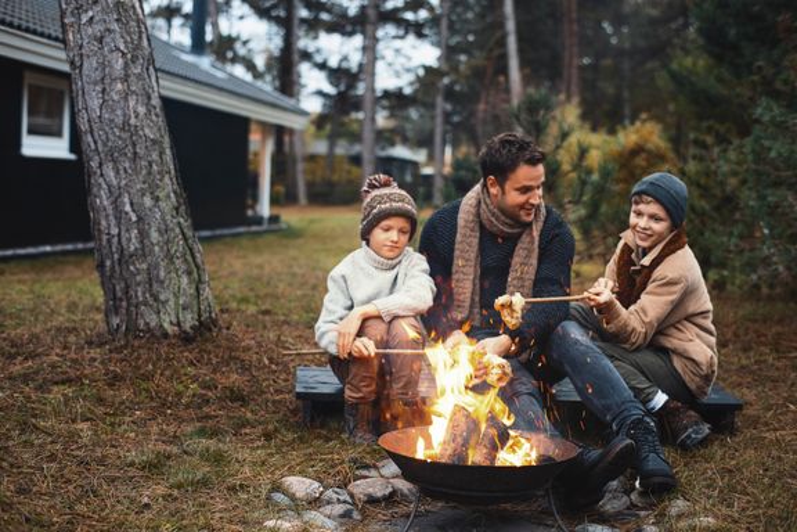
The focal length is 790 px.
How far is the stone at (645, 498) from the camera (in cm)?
323.8
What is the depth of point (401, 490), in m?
3.312
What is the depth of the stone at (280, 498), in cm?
316.6
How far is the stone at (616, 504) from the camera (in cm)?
323.0
